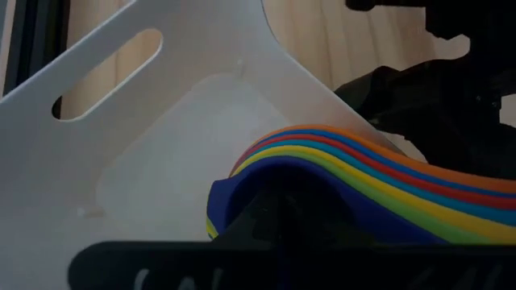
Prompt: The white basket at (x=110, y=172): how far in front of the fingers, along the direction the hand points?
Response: Approx. 5.1 centimetres.

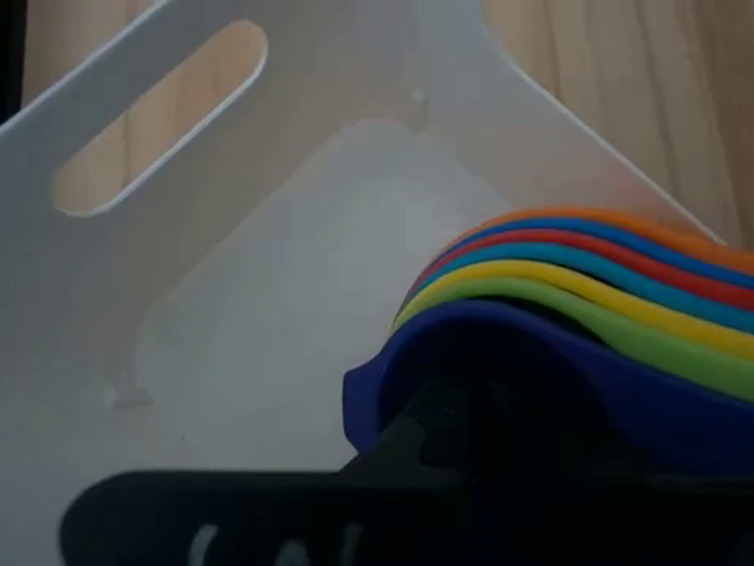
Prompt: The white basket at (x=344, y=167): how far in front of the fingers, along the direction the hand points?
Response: Approx. 8.3 centimetres.

